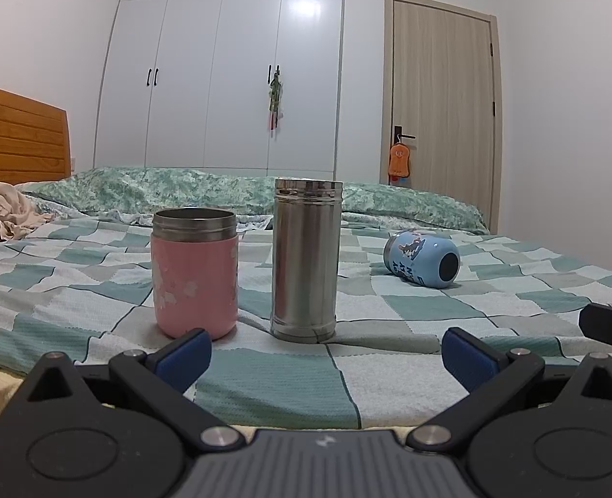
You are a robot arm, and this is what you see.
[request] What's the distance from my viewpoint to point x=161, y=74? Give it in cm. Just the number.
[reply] 216
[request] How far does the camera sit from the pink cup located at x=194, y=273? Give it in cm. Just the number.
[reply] 29
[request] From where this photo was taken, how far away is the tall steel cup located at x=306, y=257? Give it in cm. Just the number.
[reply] 32
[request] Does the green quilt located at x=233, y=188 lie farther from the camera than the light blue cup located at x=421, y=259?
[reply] yes
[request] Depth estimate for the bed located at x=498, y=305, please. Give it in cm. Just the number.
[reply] 42
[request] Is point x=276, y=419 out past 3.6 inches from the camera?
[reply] yes
